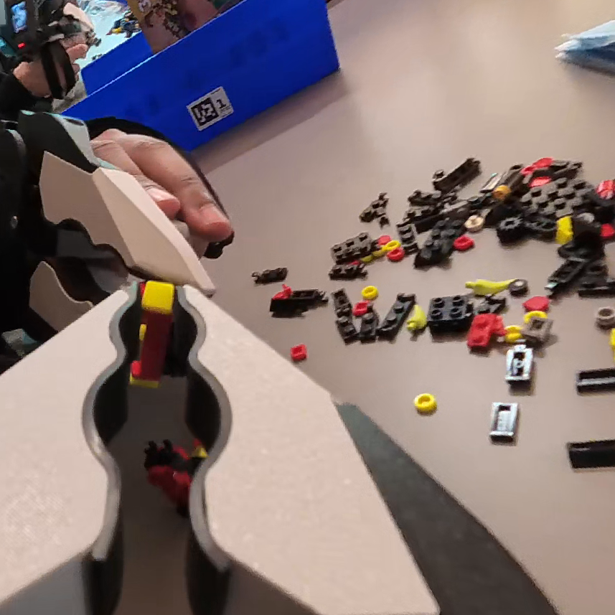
Which sits closer to the camera, the blue bin at [217, 47] or the surface at [456, 532], in this frame?
A: the blue bin at [217, 47]
B: the surface at [456, 532]
Answer: B
Which sits closer to the camera, the surface at [63, 313] or the surface at [162, 60], in this frame?
A: the surface at [162, 60]
B: the surface at [63, 313]
Answer: B
Which sits closer to the camera, the surface at [611, 466] or the surface at [72, 491], in this frame?
A: the surface at [72, 491]
B: the surface at [611, 466]
Answer: A
Which sits closer to the camera, the surface at [337, 90] or the surface at [21, 555], in this frame?
A: the surface at [337, 90]
B: the surface at [21, 555]
Answer: B
Not the pixel distance, the real one: how far is the surface at [63, 313] from the surface at [162, 60]?
A: 25.6 cm
B: 41.6 cm
Answer: B
